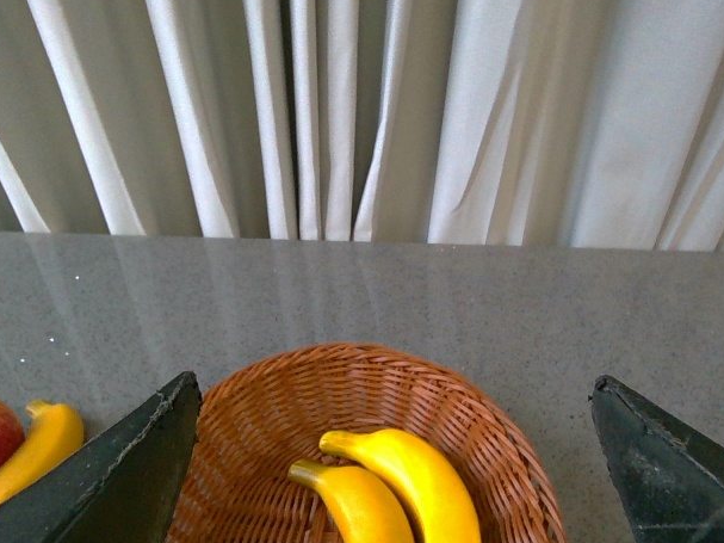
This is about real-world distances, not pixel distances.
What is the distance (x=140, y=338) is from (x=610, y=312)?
0.483m

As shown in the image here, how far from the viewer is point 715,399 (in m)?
0.395

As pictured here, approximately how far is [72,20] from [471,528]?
0.602 metres

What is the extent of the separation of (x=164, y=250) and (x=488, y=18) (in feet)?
1.518

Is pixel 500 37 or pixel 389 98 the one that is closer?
pixel 500 37

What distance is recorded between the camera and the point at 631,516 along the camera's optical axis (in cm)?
8.7

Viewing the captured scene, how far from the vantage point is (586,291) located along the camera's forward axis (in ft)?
1.735

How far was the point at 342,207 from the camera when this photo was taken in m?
0.597

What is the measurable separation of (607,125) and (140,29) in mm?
537

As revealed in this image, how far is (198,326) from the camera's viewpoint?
0.485 metres

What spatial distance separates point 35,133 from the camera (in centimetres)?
61.1

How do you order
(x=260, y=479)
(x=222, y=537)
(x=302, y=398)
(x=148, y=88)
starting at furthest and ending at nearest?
(x=148, y=88) > (x=302, y=398) > (x=260, y=479) > (x=222, y=537)

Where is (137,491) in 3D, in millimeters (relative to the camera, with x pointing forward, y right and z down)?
(74, -36, 35)

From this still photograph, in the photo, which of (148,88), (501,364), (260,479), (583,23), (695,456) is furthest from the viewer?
(148,88)

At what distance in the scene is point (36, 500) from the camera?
0.204 ft

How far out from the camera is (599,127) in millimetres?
533

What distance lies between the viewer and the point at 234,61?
21.48 inches

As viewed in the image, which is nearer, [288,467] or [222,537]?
[222,537]

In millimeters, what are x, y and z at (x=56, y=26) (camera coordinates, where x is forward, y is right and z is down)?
(503, -325, -261)

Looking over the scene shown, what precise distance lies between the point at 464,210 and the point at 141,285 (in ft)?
1.296

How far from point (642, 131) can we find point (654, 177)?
2.26 inches

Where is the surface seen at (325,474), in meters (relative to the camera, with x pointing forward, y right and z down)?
(0.297, -0.023, 0.128)

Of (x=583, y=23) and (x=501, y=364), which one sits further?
(x=583, y=23)
